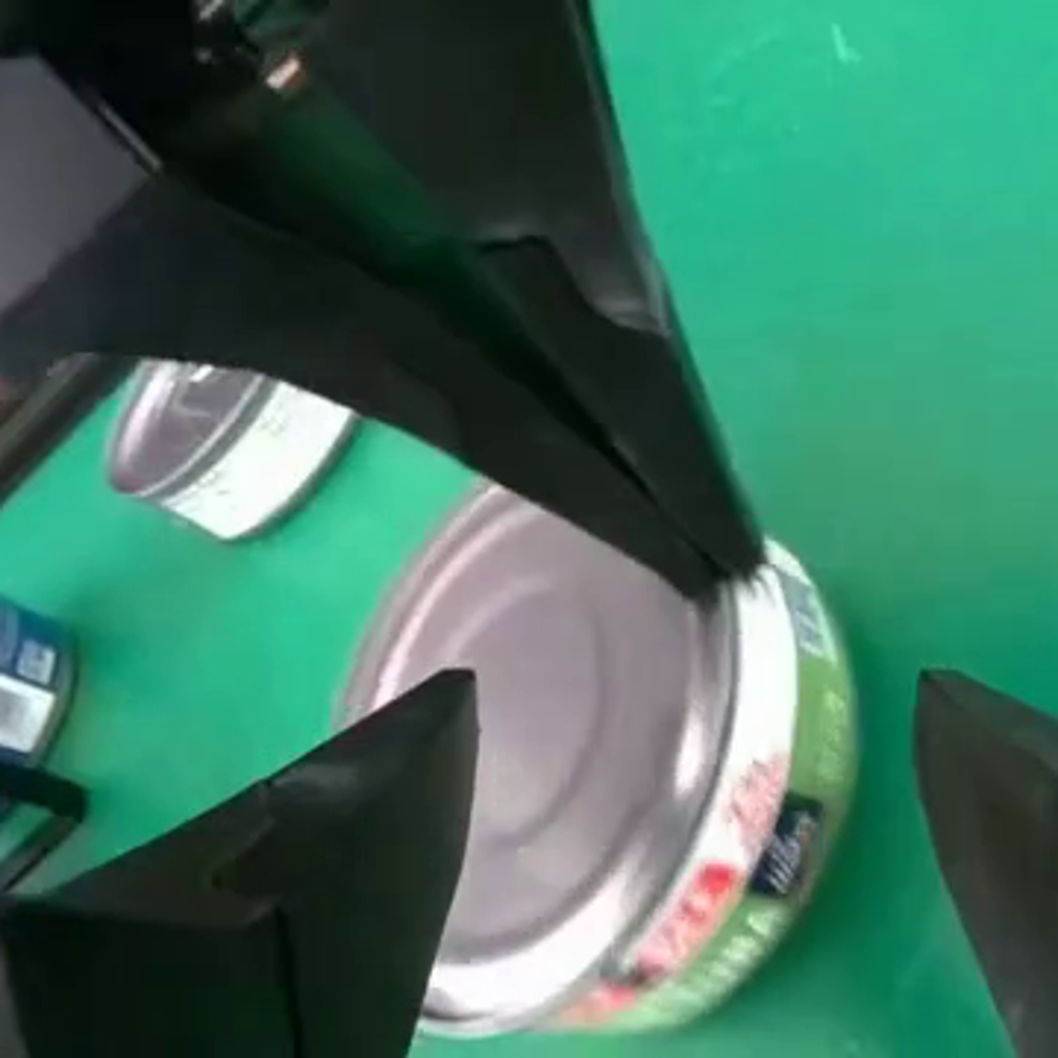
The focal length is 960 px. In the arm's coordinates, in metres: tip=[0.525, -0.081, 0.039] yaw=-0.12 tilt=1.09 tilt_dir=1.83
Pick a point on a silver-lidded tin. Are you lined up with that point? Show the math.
Silver-lidded tin: at (598, 780)
Going straight down, the gripper lands at: (738, 723)
Gap right in the picture ≈ -0.021 m
Gap up in the picture ≈ -0.003 m
Picture right, in the arm's axes = (cos(yaw), sin(yaw)) = (cos(-0.12), sin(-0.12)) = (0.993, -0.120)
Picture up, in the arm's axes = (-sin(yaw), cos(yaw)) = (0.120, 0.993)
Move = gap right · picture right + gap up · picture up = -0.021 · (0.993, -0.120) + (-0.003) · (0.120, 0.993) = (-0.021, 0.000) m
Target = tip + move = (0.525, -0.081) + (-0.021, 0.000) = (0.504, -0.081) m
Distance to move = √((-0.021)² + 0.000²) = 0.021 m
Lined up (within 0.02 m)? 0.021 ≥ 0.02, so no
